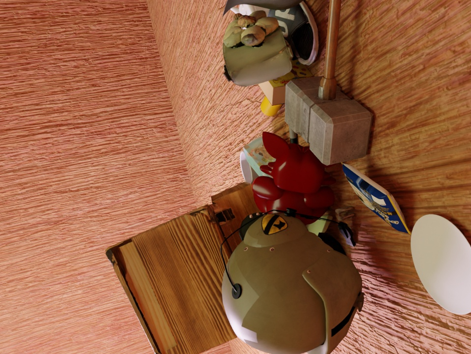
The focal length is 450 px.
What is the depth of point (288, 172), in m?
0.791
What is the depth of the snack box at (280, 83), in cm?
88.0
